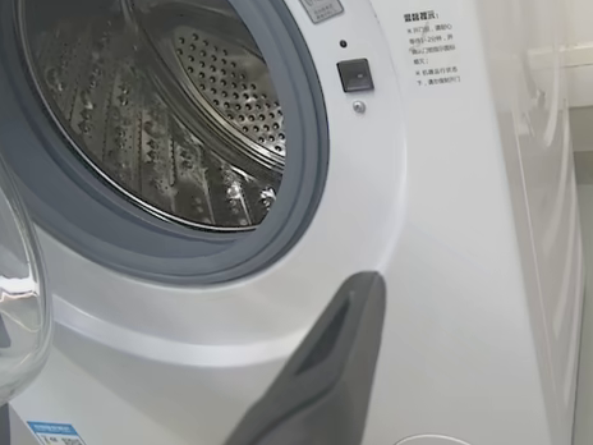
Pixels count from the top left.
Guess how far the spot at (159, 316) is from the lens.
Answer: 65.1 cm.
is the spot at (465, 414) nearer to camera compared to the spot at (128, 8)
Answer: Yep.
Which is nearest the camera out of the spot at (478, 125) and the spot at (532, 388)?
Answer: The spot at (478, 125).
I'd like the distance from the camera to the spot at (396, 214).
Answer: 47.5 cm.
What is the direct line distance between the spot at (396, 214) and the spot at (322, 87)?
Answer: 10.5 cm.
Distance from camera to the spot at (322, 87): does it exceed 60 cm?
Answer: Nope.
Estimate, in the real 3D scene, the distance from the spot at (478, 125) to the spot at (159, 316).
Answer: 37.8 cm.
